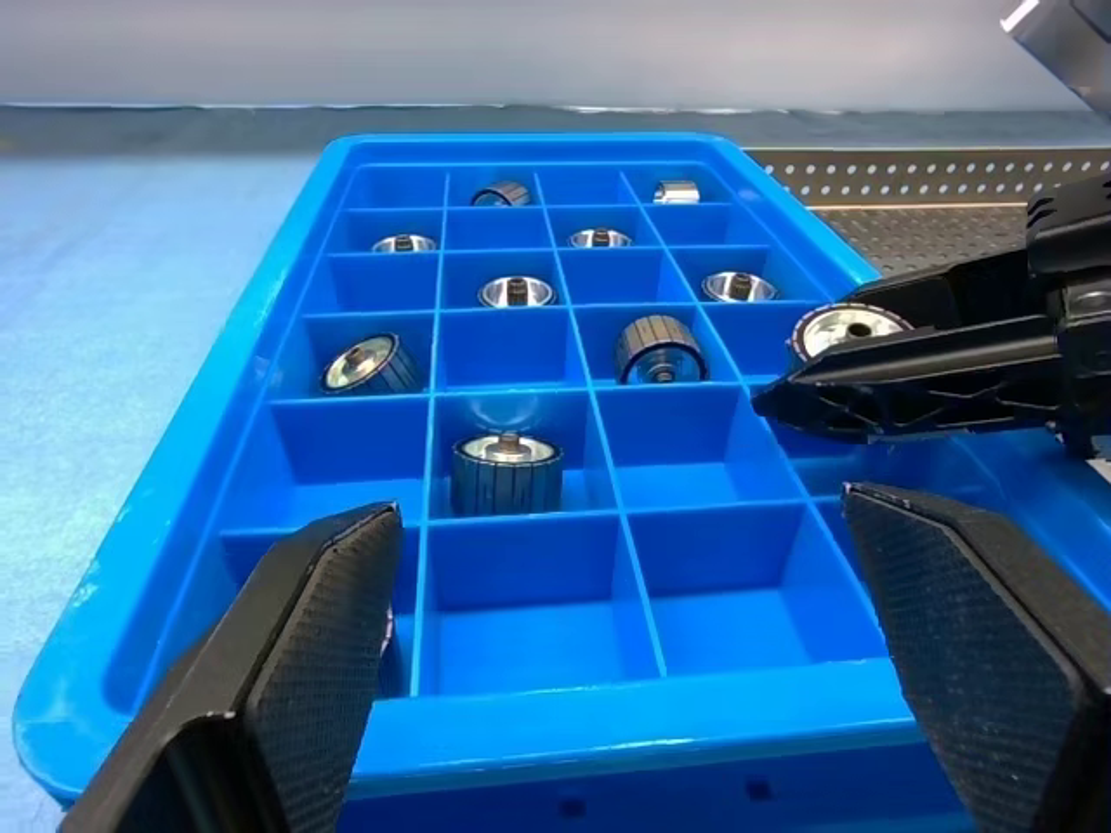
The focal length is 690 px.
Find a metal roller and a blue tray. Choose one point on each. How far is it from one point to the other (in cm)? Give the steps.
Metal roller: at (507, 472), depth: about 20.3 cm
Blue tray: at (677, 620), depth: about 19.3 cm
Difference in the image plane: about 6.3 cm
Depth difference = 20.3 - 19.3 = 1.0 cm
Straight-line distance = sqrt(difference in the image plane^2 + depth difference^2) = sqrt(6.3^2 + 1.0^2) = 6.4 cm
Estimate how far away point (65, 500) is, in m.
0.237
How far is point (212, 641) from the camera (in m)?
0.067
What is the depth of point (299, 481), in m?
0.222
